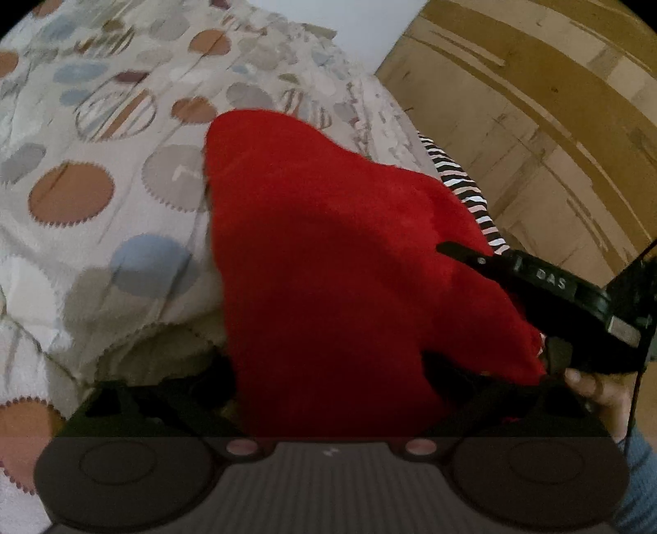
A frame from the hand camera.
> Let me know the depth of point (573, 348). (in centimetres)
17.4 cm
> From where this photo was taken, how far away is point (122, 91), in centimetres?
19.1 cm
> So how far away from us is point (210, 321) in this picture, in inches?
5.9 in
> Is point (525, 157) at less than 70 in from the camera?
Yes
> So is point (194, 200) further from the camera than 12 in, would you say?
No
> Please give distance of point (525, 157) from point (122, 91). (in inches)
36.0 in
